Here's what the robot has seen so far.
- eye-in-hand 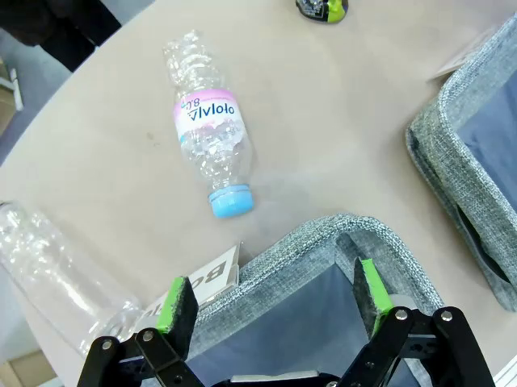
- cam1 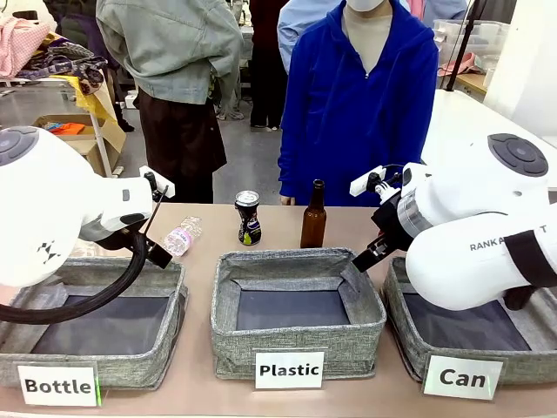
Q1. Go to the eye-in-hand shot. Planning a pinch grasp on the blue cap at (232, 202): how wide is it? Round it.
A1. 3 cm

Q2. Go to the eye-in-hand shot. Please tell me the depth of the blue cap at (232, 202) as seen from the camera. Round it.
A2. 22 cm

